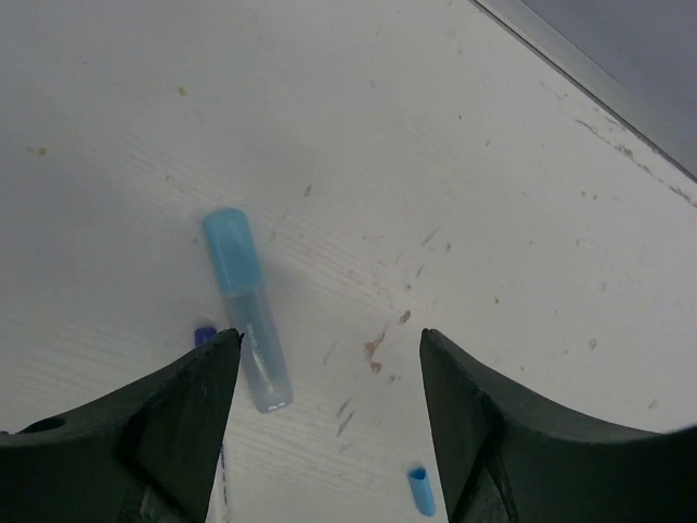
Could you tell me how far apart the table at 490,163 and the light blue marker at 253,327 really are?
0.188m
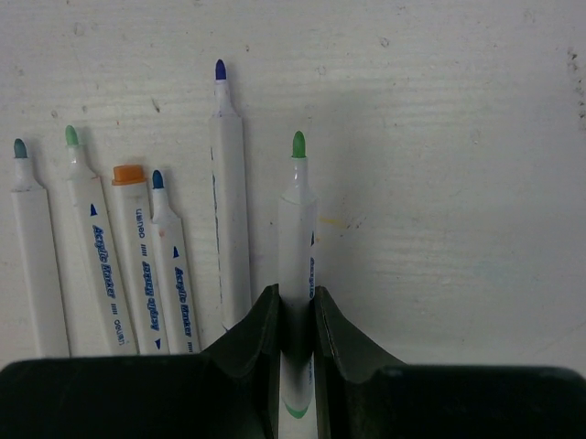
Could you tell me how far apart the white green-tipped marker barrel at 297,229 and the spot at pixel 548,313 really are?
0.119m
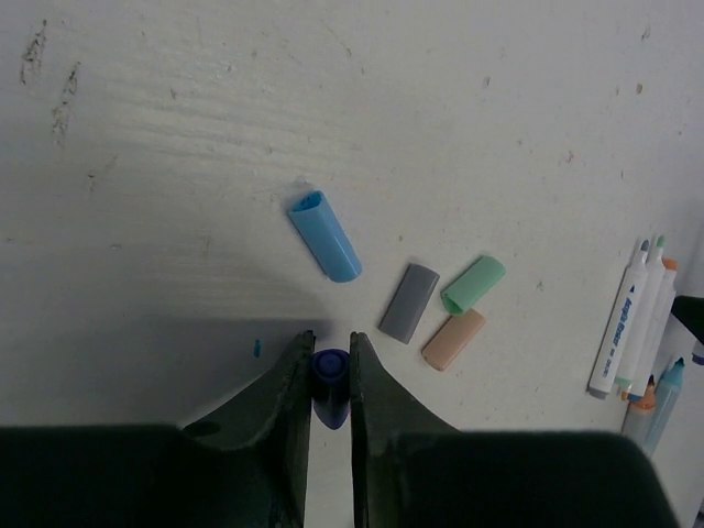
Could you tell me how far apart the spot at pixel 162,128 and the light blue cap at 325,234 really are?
0.054m
